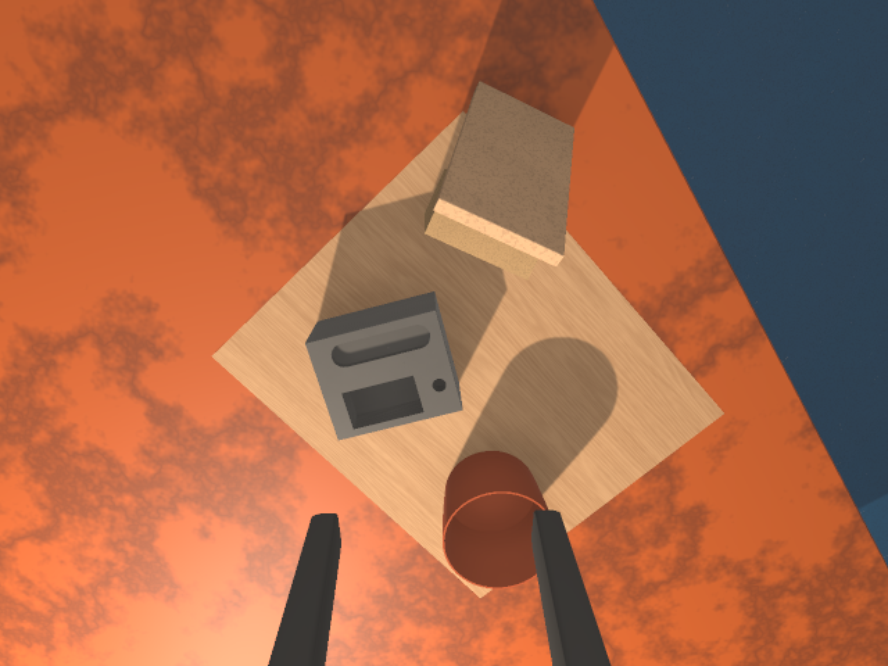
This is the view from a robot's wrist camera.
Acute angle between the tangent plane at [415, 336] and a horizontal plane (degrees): 0
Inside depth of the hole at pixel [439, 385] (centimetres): 1.4
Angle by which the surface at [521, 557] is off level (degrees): 87
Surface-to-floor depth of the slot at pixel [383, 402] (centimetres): 3.2
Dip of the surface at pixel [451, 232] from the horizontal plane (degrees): 0
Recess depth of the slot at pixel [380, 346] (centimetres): 0.8
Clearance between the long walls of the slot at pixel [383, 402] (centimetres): 3.8
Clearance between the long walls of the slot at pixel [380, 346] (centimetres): 2.3
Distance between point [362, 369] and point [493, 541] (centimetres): 26.3
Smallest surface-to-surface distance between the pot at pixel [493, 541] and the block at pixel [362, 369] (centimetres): 8.0
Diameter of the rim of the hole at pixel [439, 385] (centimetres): 1.3
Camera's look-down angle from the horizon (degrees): 72
